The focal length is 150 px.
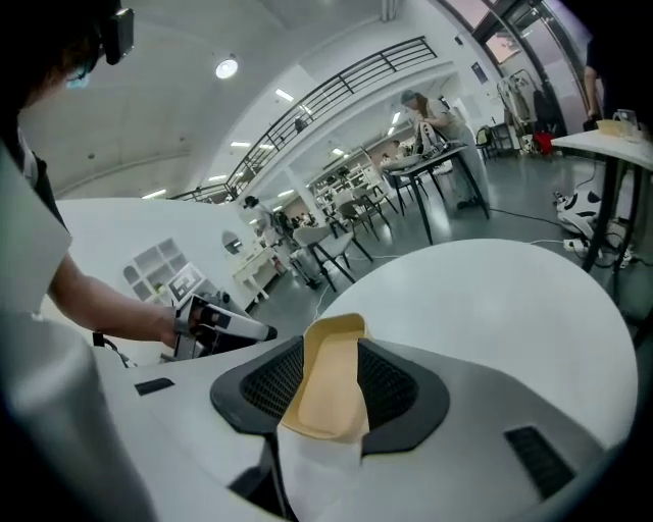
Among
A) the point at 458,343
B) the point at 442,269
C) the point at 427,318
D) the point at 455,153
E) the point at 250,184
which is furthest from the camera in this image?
the point at 250,184

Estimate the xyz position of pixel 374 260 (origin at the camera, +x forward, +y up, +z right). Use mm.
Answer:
(1694, 46, 511)

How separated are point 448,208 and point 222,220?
3.88 m

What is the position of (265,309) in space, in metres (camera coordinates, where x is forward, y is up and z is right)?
(2.401, -0.738, -1.041)

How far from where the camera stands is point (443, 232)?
4.289 feet

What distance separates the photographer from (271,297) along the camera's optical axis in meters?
2.71

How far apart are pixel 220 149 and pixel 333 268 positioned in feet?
19.34

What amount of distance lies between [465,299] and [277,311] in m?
2.25

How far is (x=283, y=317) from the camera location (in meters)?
1.89

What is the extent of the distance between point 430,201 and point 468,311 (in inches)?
100.69

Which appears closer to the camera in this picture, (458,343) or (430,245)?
(458,343)

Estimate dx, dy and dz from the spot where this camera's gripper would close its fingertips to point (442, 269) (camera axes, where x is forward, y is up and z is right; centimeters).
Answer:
(13.4, 4.4, 20.7)

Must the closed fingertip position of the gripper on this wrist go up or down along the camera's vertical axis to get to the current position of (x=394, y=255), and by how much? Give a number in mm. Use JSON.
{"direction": "up", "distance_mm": 149}

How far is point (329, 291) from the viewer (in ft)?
5.89

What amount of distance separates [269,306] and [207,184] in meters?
6.66

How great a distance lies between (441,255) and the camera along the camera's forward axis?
0.26 meters

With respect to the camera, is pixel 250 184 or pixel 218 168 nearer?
pixel 250 184

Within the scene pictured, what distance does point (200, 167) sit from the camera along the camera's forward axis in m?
4.23

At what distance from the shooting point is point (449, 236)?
1.22m

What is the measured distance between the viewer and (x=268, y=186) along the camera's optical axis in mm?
4389

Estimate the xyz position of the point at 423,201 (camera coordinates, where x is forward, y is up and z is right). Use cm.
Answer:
(219.6, 102.9, 153.7)

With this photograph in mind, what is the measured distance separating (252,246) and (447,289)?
354.0 cm

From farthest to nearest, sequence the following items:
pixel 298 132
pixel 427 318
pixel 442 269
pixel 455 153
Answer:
pixel 298 132 > pixel 455 153 > pixel 442 269 > pixel 427 318

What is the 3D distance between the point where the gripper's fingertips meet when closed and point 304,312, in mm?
1708

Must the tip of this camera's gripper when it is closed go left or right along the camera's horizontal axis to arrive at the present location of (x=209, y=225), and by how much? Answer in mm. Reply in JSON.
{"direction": "left", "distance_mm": 2271}

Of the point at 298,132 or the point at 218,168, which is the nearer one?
the point at 298,132

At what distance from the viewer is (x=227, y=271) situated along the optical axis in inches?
99.78
